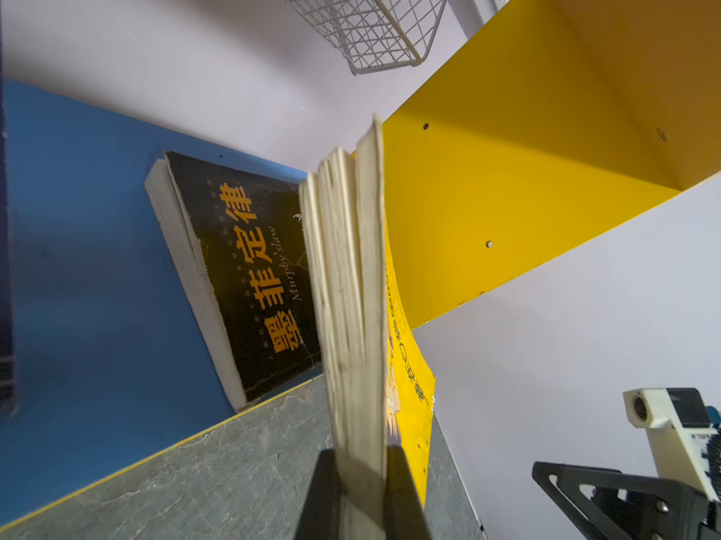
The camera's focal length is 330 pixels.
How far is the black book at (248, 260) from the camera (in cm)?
21.0
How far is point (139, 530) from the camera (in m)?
0.243
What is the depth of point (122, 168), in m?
0.203
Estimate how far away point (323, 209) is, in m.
0.087
